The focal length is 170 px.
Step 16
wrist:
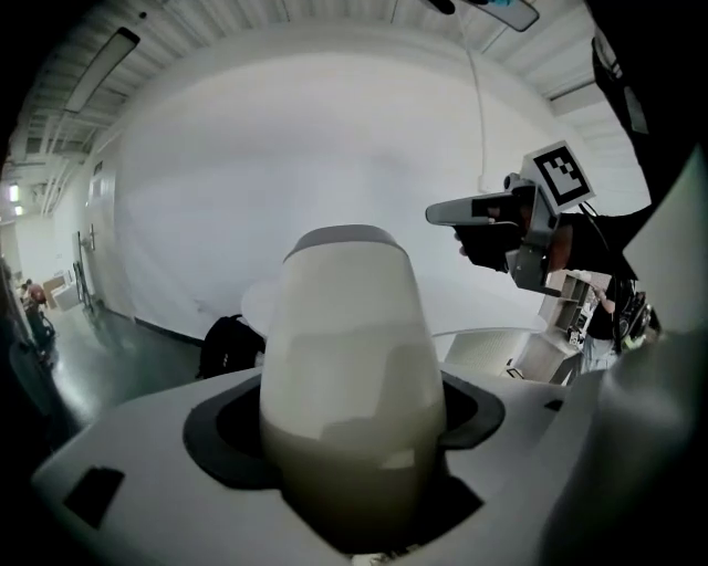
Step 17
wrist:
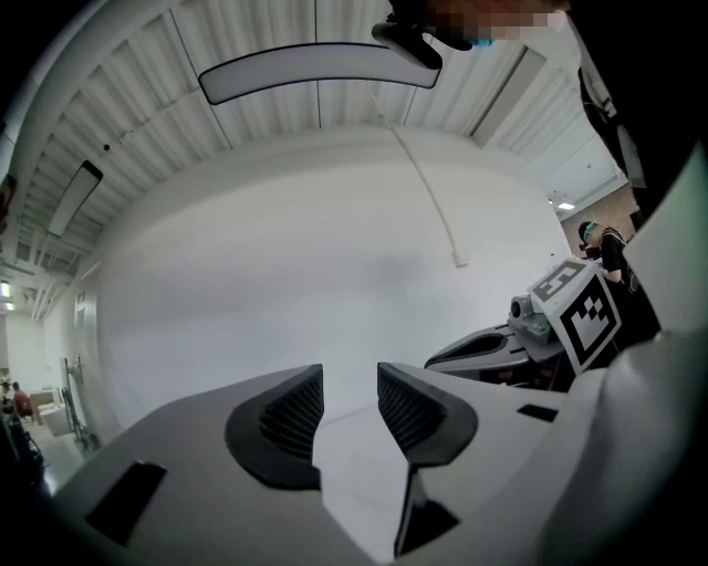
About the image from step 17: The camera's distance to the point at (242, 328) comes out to 26.8 inches.
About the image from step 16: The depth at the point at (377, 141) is 26.3 inches.
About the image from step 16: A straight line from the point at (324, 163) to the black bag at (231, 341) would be 41.8 inches long.
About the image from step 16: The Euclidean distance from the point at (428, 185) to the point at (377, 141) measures 13.3 inches.
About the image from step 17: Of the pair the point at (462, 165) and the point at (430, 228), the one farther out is the point at (462, 165).
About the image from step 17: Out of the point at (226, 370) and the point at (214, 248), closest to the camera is the point at (226, 370).
